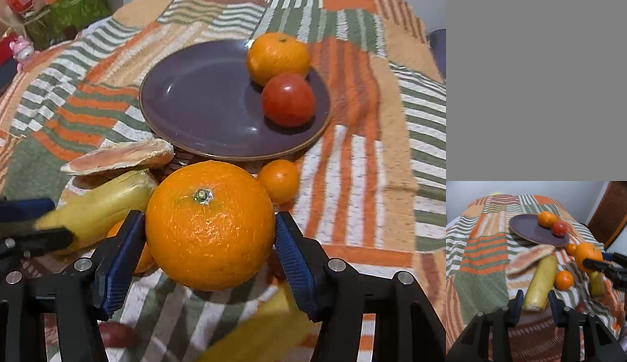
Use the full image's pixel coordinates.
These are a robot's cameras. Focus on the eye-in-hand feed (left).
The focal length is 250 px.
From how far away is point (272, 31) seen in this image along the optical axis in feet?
1.112

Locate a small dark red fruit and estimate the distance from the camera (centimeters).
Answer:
(116,334), 12.2 centimeters

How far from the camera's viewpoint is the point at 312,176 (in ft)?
0.629

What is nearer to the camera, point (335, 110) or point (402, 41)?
point (335, 110)

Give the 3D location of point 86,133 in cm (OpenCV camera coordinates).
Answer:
(-14.7, -4.9, 23.7)

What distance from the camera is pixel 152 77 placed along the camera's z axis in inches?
9.62

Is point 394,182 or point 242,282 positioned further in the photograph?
point 394,182

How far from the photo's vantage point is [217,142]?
21.1cm

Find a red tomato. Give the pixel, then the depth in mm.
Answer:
(289, 100), 191 mm

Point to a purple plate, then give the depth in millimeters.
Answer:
(211,102), 241 millimeters

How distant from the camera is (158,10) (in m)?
0.402

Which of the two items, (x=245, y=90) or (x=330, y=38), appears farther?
(x=330, y=38)

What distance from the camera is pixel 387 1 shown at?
327 mm

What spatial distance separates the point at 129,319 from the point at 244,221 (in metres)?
0.110

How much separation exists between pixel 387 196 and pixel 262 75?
0.529 feet

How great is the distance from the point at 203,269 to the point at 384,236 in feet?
0.478

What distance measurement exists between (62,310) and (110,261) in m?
0.027

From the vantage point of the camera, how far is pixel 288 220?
0.106 m

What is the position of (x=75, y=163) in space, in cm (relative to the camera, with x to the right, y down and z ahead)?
(-12.9, -1.3, 19.1)

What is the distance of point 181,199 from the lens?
0.102m
